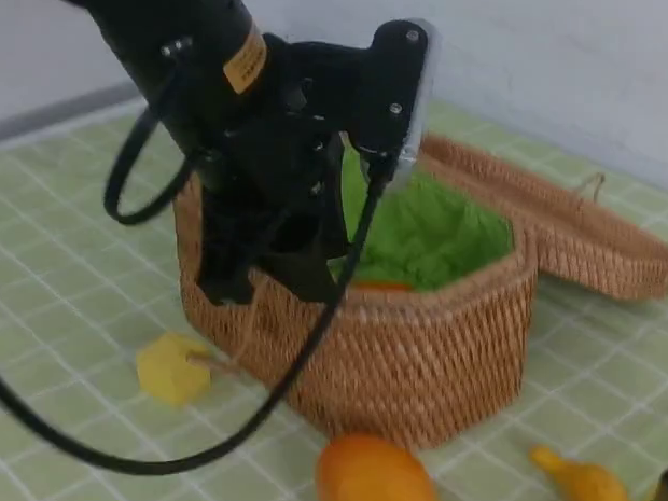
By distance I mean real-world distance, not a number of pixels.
Between the point at <478, 264> and the point at <358, 331>, the distance is 5.7 in.
The camera's distance to the point at <275, 471> comes out to 24.4 in.
The segment joining the point at <286, 224> and the point at <13, 456> has a length of 11.6 in.
Measured in 3D, the distance from the point at <592, 68> to the point at <72, 152> is 20.8 in.
